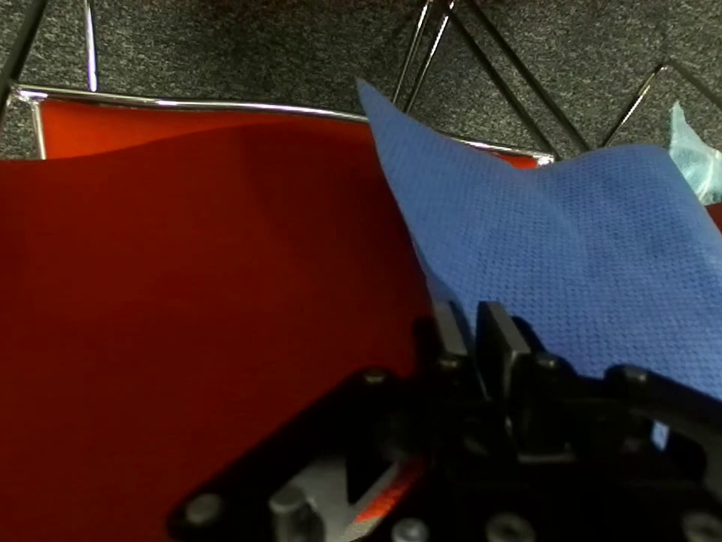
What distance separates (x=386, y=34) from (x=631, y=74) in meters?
0.50

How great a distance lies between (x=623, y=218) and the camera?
23.0 centimetres

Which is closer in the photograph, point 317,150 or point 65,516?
point 65,516

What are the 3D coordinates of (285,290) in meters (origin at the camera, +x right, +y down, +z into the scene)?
(-0.033, 0.008, 0.226)

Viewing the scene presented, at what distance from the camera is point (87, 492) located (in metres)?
0.16

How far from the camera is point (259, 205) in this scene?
26.2cm

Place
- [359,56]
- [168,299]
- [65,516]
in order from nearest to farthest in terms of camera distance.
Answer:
[65,516] → [168,299] → [359,56]

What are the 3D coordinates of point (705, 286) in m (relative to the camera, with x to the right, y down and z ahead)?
(0.138, 0.006, 0.204)

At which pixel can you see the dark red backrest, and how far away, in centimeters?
(192, 264), 23.7 centimeters

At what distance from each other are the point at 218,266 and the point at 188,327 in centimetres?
3.6

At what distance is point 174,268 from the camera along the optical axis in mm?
235

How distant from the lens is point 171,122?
377 mm

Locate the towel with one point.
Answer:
(605, 248)

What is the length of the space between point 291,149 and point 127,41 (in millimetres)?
583

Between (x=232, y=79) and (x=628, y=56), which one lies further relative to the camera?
(x=628, y=56)

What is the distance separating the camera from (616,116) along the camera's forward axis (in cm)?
104.1

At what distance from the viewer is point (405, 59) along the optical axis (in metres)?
0.84

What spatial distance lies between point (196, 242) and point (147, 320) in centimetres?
4.9

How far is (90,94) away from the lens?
0.38 m
